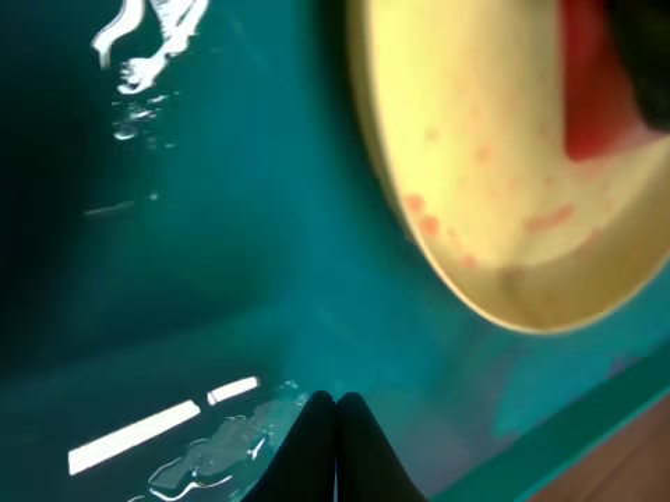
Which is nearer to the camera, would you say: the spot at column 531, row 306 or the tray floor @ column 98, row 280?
The tray floor @ column 98, row 280
